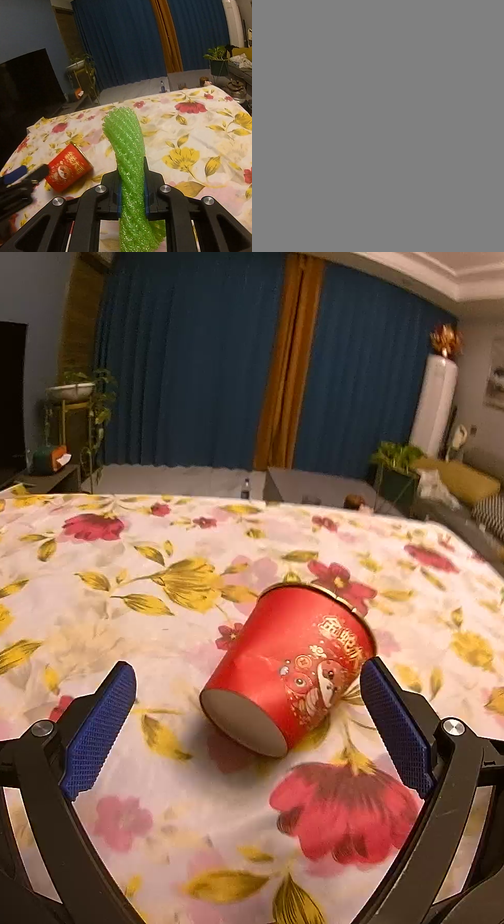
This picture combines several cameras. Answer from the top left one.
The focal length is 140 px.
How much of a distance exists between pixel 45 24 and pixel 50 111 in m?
1.477

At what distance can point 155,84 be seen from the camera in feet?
8.530

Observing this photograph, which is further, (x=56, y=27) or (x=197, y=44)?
(x=197, y=44)

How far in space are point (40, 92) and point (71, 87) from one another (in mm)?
799

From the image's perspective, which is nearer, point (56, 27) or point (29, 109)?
point (29, 109)

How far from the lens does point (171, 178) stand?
193 millimetres

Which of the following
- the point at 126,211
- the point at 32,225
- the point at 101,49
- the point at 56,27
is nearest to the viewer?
the point at 32,225

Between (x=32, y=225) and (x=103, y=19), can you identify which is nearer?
(x=32, y=225)

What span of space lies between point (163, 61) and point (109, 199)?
3068 mm

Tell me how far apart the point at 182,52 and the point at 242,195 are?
3.035 meters

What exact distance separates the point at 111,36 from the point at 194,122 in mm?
2972

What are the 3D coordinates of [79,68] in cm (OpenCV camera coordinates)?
(-69.7, -85.4, 192.2)

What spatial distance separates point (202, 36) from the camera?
217.2 centimetres

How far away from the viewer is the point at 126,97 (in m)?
2.441

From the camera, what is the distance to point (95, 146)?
1.033 ft

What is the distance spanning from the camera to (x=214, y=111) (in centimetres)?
29.1

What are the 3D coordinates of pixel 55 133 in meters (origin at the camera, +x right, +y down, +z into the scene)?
(-0.238, 0.023, 0.436)

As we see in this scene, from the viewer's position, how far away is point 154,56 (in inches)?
104.92

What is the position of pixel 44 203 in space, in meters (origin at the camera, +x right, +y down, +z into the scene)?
(-0.157, 0.145, 0.207)

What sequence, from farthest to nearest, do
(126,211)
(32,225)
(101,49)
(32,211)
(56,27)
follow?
1. (101,49)
2. (56,27)
3. (32,211)
4. (126,211)
5. (32,225)

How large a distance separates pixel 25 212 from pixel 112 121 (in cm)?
26.9

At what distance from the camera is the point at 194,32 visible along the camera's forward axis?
85.59 inches

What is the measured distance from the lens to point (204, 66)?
2523 millimetres
